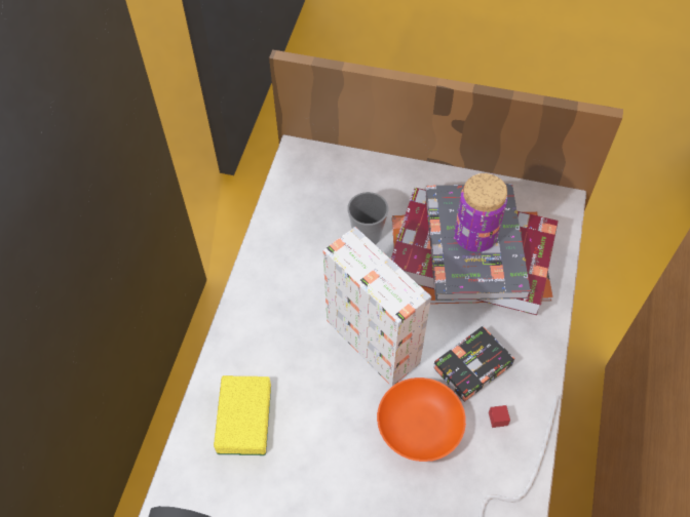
Guess how far the bowl at pixel [421, 419] is from the lens.
A. 123 cm B. 67 cm C. 223 cm
A

Let me know the depth of the box at pixel [473, 363].
A. 63 cm B. 125 cm
B

The cup at pixel [368, 212] is how far from the camera?
A. 139 cm B. 311 cm C. 208 cm
A

